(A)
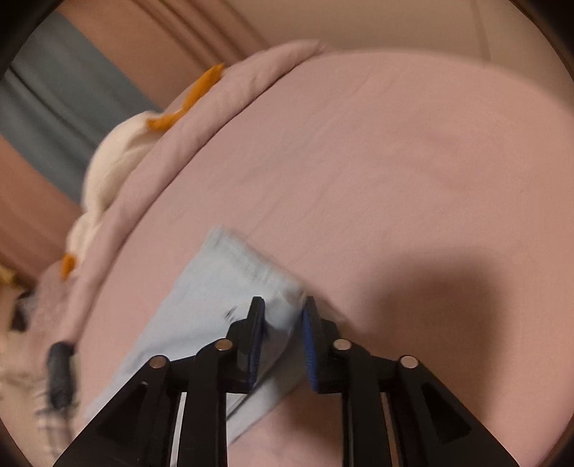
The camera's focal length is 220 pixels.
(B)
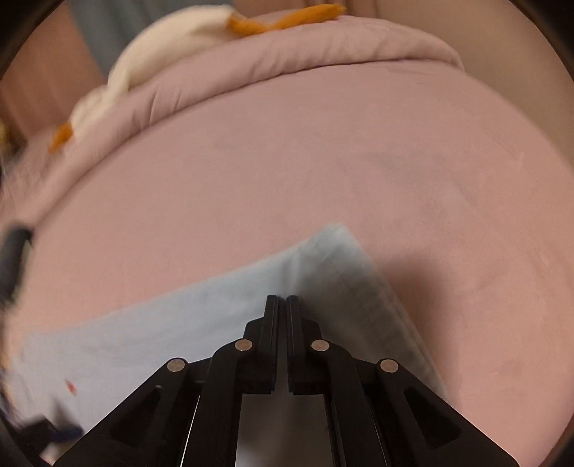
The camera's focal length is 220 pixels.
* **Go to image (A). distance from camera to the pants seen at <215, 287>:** 0.165 m
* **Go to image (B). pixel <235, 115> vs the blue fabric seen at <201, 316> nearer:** the blue fabric seen at <201, 316>
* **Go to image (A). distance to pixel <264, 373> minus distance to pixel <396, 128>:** -0.027 m
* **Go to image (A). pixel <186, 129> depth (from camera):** 0.423 m
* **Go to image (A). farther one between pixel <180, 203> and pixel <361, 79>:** pixel <180, 203>
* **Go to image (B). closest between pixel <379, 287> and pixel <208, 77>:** pixel <379, 287>
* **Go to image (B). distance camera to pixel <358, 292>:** 0.098 m
